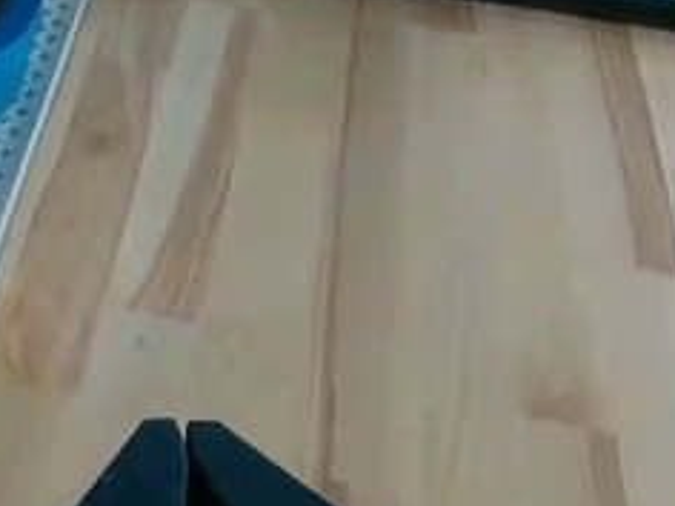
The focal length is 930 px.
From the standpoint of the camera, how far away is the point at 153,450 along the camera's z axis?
9.3cm

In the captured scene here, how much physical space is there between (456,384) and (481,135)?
166mm

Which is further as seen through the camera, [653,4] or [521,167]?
[653,4]

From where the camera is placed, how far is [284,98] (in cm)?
51.6

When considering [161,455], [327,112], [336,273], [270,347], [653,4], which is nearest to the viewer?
[161,455]

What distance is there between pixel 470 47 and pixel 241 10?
134 millimetres

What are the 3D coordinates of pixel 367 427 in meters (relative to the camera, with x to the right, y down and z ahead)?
(0.011, 0.071, 0.389)

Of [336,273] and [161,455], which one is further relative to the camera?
[336,273]

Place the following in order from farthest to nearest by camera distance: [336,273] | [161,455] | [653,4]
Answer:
1. [653,4]
2. [336,273]
3. [161,455]

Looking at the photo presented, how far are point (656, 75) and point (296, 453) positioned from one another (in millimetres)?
346

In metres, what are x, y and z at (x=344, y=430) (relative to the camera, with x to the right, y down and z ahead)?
(0.002, 0.072, 0.385)

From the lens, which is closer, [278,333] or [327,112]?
[278,333]

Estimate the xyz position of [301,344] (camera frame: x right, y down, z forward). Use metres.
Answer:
(-0.016, 0.040, 0.409)

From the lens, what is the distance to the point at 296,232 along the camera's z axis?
1.485ft

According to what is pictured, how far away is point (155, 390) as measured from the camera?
14.82 inches

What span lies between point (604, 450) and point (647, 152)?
0.20 m

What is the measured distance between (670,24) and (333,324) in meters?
0.33

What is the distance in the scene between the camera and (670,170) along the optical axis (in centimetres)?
54.1

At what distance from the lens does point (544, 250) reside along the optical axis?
18.94 inches

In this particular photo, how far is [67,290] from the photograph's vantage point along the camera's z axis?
0.40 meters

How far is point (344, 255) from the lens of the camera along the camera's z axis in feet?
1.48

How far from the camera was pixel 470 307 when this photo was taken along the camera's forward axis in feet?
1.46

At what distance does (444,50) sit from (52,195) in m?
0.25
